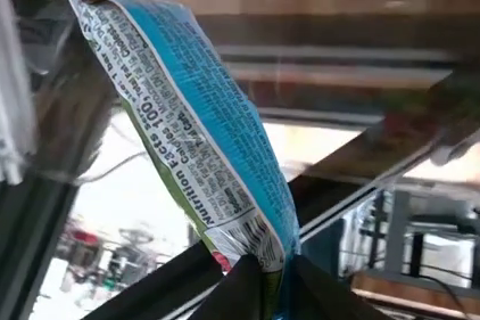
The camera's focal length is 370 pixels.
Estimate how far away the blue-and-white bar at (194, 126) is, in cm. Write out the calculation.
Physical size ≈ 3.1 cm
Endpoints: (148, 151), (246, 98)
Size in pixels = √((246 − 148)² + (151 − 98)²) = 111 px
Distance = focal length × physical size / size in pixels = 370 × 3.1 / 111 = 10.3 cm
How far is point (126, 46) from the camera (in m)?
0.099
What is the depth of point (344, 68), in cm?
20.4
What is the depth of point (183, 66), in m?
0.098
